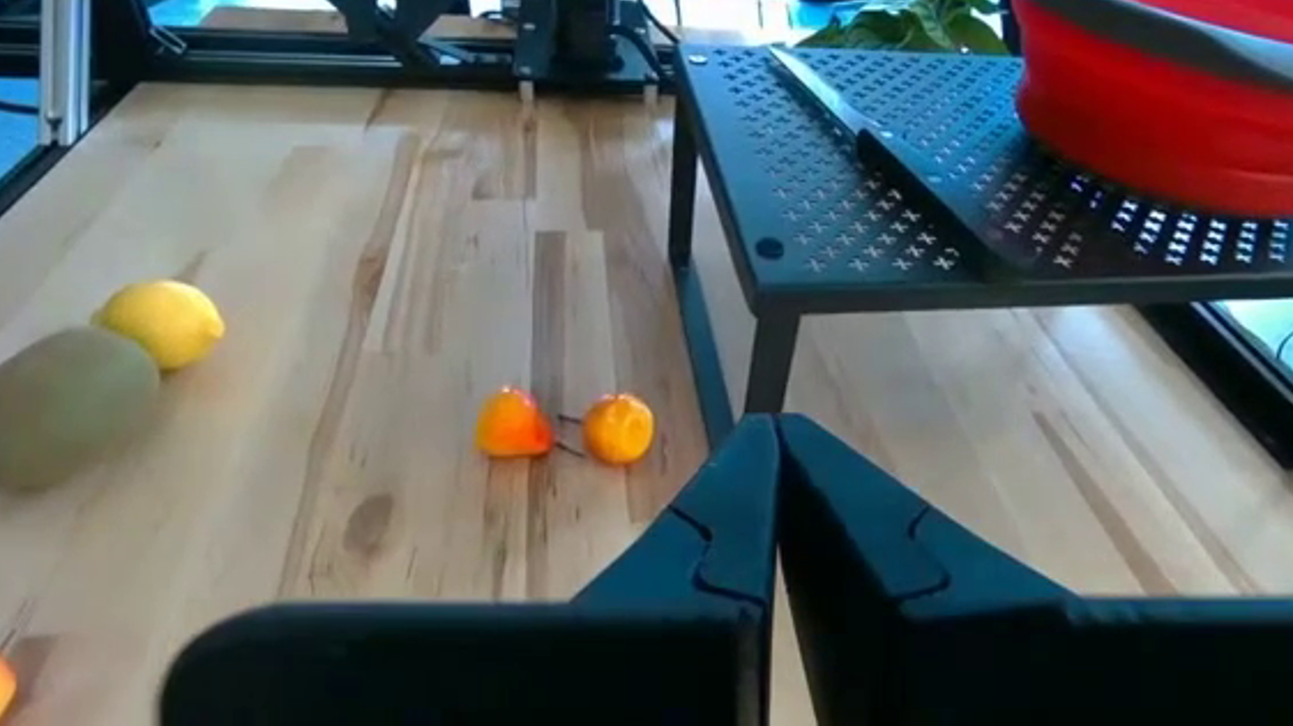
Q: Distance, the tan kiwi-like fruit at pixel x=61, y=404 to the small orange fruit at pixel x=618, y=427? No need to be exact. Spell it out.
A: twenty-two centimetres
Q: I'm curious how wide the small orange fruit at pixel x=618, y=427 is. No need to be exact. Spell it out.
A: three centimetres
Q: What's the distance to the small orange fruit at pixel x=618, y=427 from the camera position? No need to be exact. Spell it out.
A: thirty-four centimetres
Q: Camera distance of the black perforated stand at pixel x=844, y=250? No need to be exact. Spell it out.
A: twenty-seven centimetres
